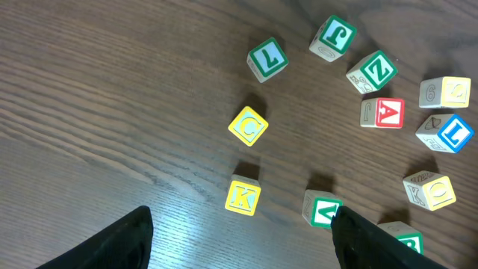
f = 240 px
To lose sight of the block at pixel (445, 133) as quickly as possible by panning, which way should the camera go, left or right?
1. left 2. right
-> 1
If the camera photo were rotated 180 degrees, which side of the yellow cube at pixel (248, 126) would the block at pixel (445, 133) appear on: right or left?
1. left 2. right
-> 1
